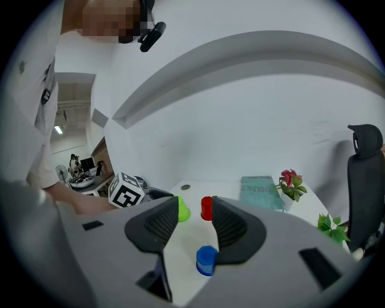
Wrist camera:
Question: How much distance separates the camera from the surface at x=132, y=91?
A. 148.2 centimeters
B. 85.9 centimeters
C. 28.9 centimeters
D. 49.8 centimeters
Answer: D.

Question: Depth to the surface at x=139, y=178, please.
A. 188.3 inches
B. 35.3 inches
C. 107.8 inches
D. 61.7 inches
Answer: B.

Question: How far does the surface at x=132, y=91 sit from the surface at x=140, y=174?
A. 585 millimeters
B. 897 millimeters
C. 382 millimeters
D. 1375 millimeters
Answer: B.

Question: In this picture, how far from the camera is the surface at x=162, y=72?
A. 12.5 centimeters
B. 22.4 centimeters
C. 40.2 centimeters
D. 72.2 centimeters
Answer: C.

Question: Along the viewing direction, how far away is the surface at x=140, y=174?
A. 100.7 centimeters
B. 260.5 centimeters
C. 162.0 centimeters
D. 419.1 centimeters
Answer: A.

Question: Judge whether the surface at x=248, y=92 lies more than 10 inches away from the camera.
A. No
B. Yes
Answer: B.

